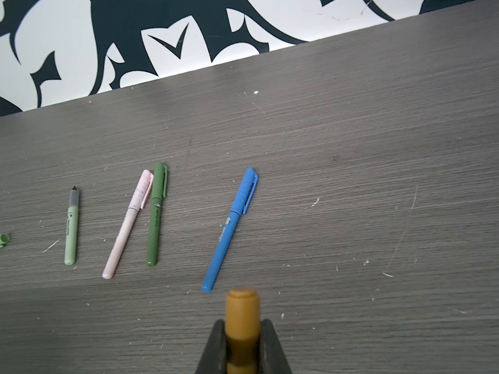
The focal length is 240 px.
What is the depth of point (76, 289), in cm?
27.1
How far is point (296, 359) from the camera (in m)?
0.187
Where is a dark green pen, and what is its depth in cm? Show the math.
Pixel: (160, 173)
Opposite edges: (150, 266), (162, 162)
Apparent span = sqrt((162 - 150)^2 + (266 - 162)^2) = 105 px
Actual span ≈ 13.6 cm
Distance from the camera = focal length * actual span / apparent span = 240 * 13.6 / 105 = 31.1 cm
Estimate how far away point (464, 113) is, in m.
0.269
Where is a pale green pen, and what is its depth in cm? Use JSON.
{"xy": [72, 215], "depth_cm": 32.0}
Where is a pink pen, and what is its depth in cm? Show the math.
Pixel: (137, 202)
Opposite edges: (105, 278), (150, 172)
Apparent span = sqrt((150 - 105)^2 + (278 - 172)^2) = 115 px
Actual span ≈ 13.5 cm
Distance from the camera = focal length * actual span / apparent span = 240 * 13.5 / 115 = 28.2 cm
